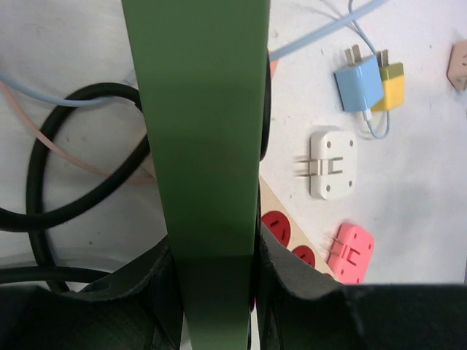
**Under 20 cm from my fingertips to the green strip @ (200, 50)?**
yes

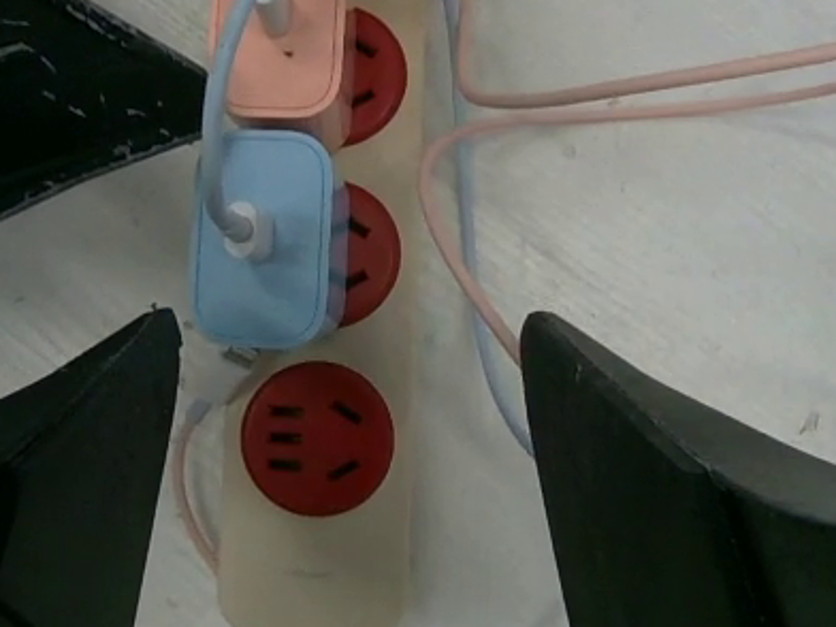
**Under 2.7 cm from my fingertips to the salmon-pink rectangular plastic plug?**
no

